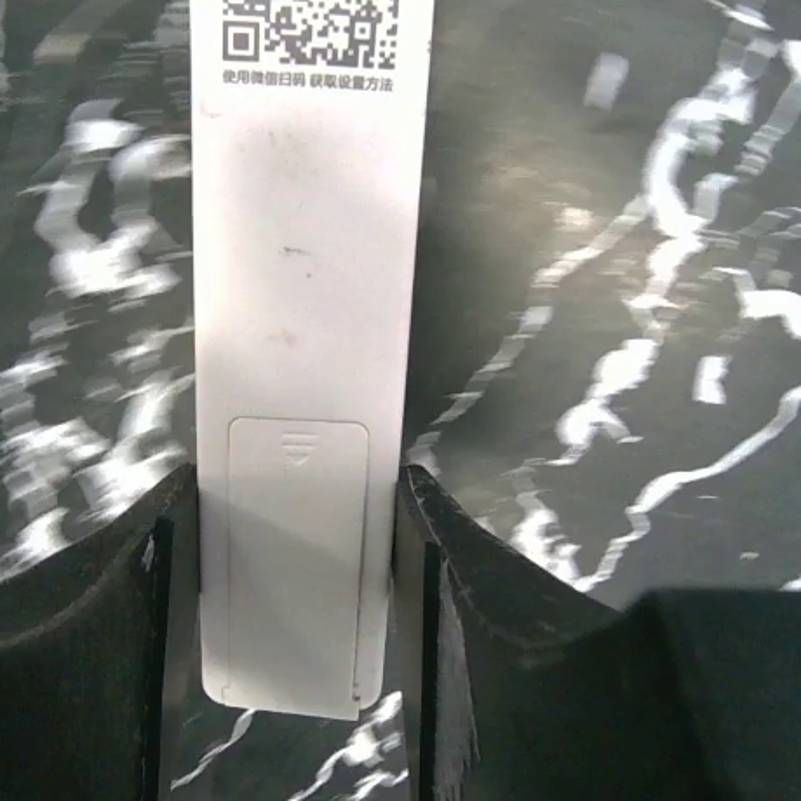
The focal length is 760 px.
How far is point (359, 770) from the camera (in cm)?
21.0
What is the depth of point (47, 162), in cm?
17.2
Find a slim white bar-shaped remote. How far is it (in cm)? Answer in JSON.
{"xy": [312, 42], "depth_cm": 11.3}
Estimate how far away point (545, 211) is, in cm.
16.3
